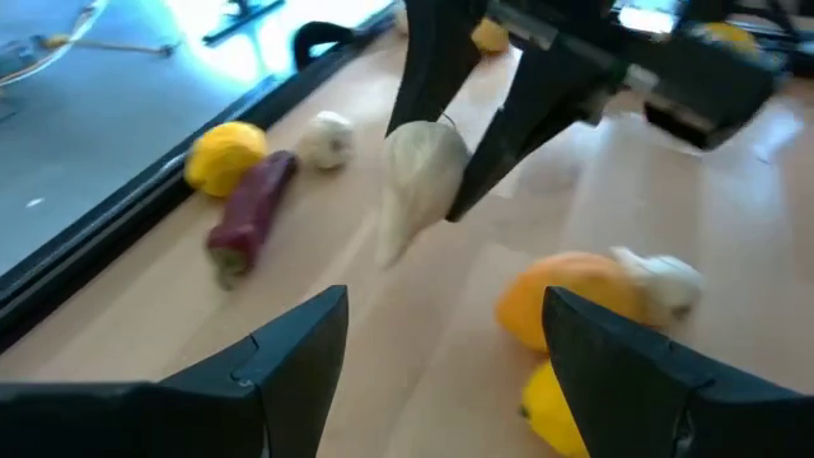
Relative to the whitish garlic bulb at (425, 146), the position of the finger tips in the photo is lower.
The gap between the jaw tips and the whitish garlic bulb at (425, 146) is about 79 mm.
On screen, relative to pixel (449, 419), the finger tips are higher.
